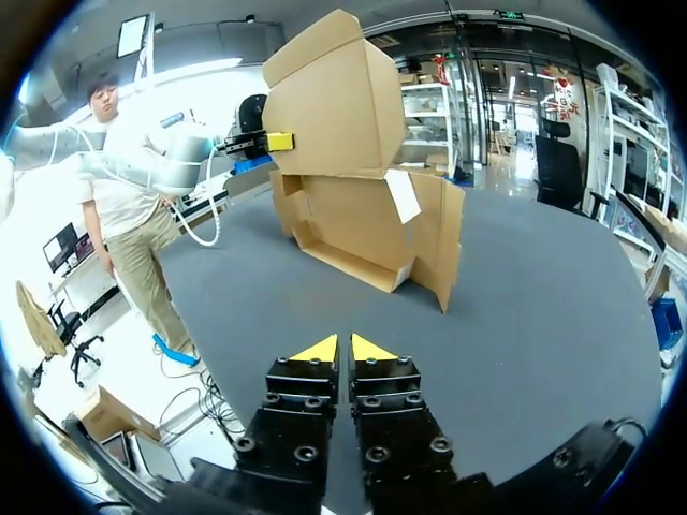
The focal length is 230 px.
Q1. Depth of pixel <200, 153> from the viewer? Reply in plain English.
A1. From where the picture was taken, pixel <200, 153> is about 39.1 cm away.

Q2. Find the distance between pixel <327, 108> and the camera. Reply in plain English.
A2. In camera coordinates, pixel <327, 108> has a depth of 19.7 cm.

Q3. Give the depth of pixel <463, 424> relative to the camera. Reply in plain English.
A3. In this image, the depth of pixel <463, 424> is roughly 12.0 cm.

